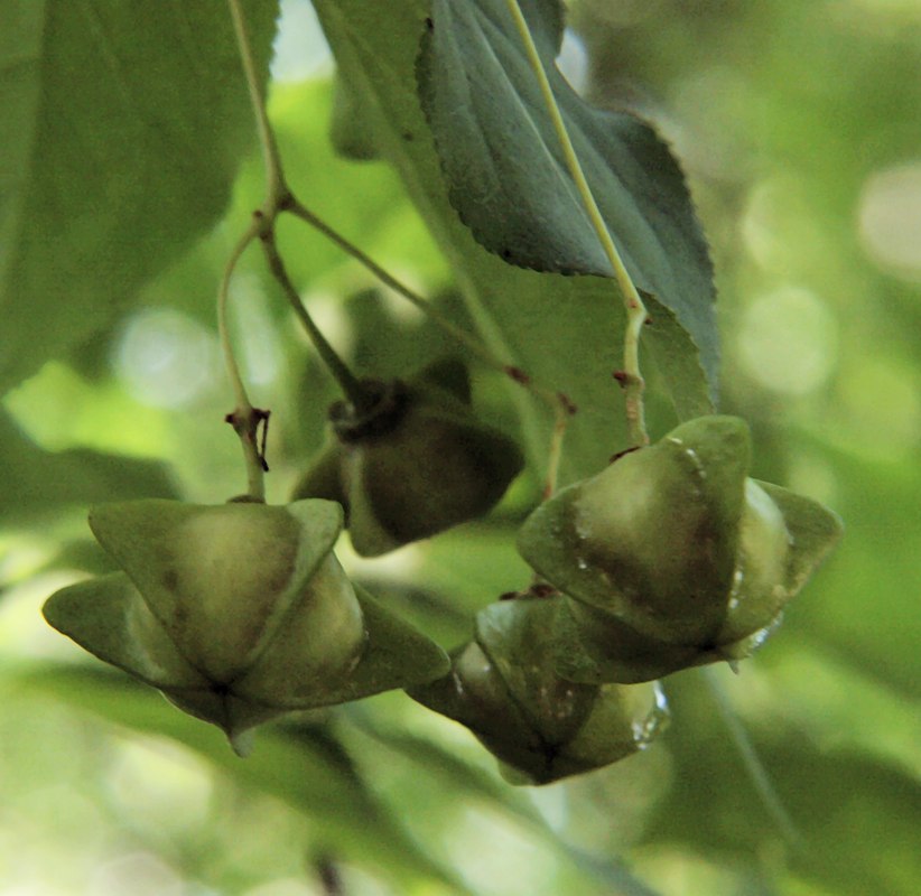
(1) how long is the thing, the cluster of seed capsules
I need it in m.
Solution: About 0.032 meters
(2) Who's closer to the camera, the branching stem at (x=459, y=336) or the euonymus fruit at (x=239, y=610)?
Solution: The euonymus fruit
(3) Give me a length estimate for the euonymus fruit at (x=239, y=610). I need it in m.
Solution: About 0.017 meters
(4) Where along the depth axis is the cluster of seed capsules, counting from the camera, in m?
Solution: About 0.098 meters
